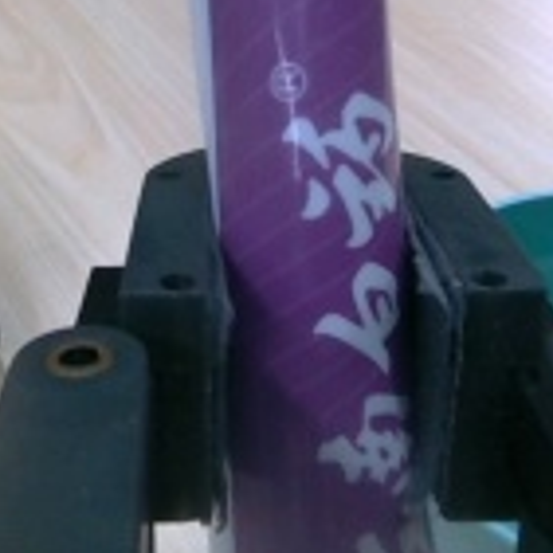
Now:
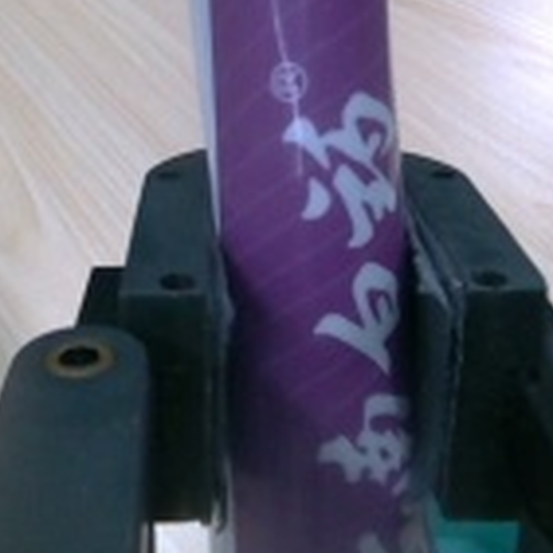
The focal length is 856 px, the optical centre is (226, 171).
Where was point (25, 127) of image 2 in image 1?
[87, 53]
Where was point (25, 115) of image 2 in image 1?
[87, 41]
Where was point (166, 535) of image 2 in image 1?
hidden
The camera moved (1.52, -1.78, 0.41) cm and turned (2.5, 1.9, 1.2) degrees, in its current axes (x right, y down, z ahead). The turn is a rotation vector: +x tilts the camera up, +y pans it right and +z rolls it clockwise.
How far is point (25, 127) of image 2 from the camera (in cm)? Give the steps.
In image 1: (87, 53)
Lens distortion: small
Corrected for the turn = (87, 53) rotated by (-2.5, -1.9, -1.2) degrees = (56, 93)
Parallax in y = 93 - 127 = -34 px
Pixels from centre = 93 - 171 = -78 px
Depth = (focal length * move down - pixels from centre * move ahead) / parallax = (856 * (-1.78) - (-78) * 0.41) / (-34) = (-1523.68 - (-31.98)) / (-34) = -1491.7 / (-34) = 43.9 cm
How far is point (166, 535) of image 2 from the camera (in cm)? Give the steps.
In image 1: hidden, so can't triangulate
Depth by eye: about 26.1 cm
